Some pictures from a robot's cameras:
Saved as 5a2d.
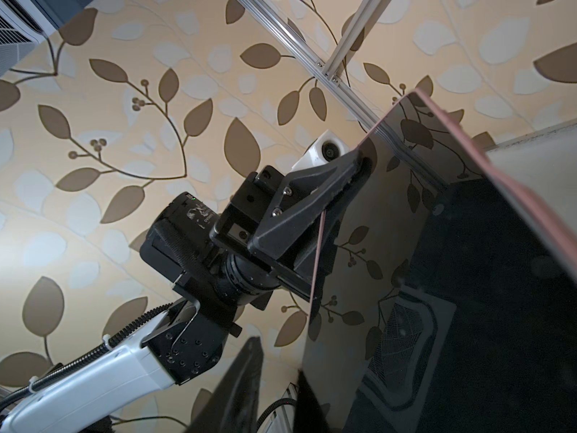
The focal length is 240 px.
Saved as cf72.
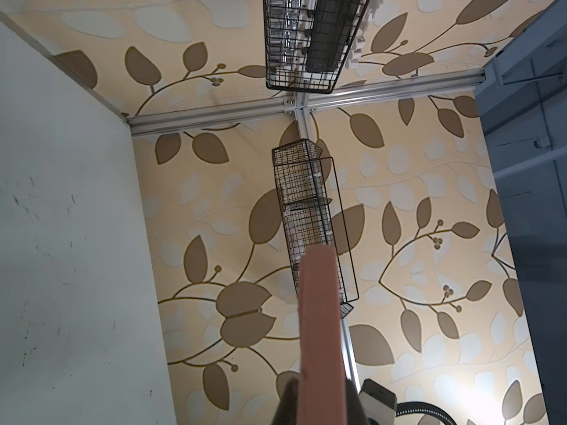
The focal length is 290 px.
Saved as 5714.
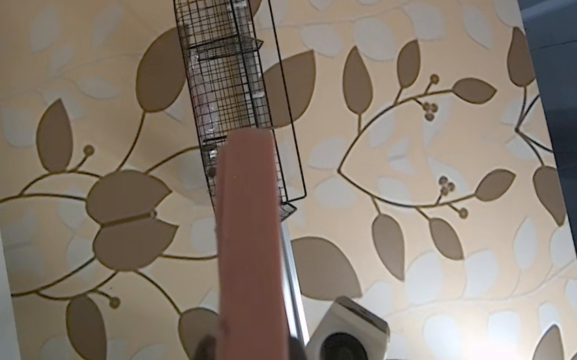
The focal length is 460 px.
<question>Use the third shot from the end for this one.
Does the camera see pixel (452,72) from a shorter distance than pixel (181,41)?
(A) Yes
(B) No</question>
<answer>(A) Yes</answer>
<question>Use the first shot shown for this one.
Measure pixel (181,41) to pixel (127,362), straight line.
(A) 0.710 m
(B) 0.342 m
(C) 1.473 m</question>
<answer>(A) 0.710 m</answer>
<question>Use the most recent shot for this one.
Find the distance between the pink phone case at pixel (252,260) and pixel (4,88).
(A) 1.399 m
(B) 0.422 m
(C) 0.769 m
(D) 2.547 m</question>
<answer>(C) 0.769 m</answer>
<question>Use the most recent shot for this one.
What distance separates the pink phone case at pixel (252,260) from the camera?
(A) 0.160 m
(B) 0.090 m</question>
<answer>(B) 0.090 m</answer>
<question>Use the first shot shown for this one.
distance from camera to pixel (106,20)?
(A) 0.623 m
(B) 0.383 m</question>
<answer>(A) 0.623 m</answer>
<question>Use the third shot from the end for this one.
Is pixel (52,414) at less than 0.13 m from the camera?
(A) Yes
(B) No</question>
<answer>(B) No</answer>
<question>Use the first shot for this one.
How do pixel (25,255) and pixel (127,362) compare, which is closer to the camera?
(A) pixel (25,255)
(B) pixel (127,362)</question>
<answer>(B) pixel (127,362)</answer>
